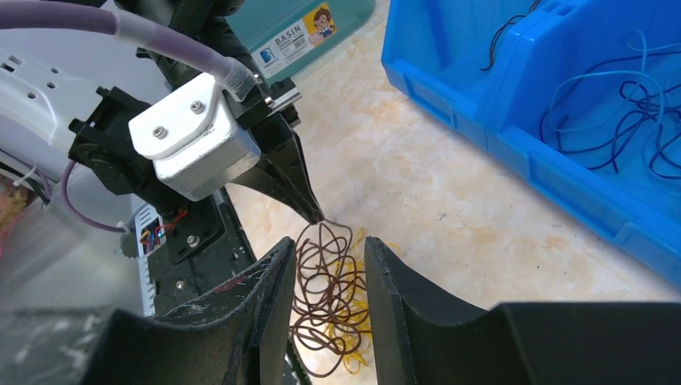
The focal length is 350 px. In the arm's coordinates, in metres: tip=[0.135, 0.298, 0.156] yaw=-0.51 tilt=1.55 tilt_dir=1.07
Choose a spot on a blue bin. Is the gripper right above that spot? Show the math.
Blue bin: pixel (575, 34)
Where the gripper would land: (410, 338)
Error right in the picture ≈ 0.155 m
Error up in the picture ≈ 0.147 m
Picture right, in the arm's axes = (cos(yaw), sin(yaw)) = (cos(-0.51), sin(-0.51)) = (0.873, -0.488)
Picture up, in the arm's axes = (-sin(yaw), cos(yaw)) = (0.488, 0.873)
Move = error right × picture right + error up × picture up = 0.155 × (0.873, -0.488) + 0.147 × (0.488, 0.873) = (0.207, 0.053) m
Goal = tip + move = (0.135, 0.298) + (0.207, 0.053) = (0.342, 0.351) m
Length of the move = √(0.207² + 0.053²) = 0.214 m
Lined up (within 0.02 m)? 0.214 ≥ 0.02, so no
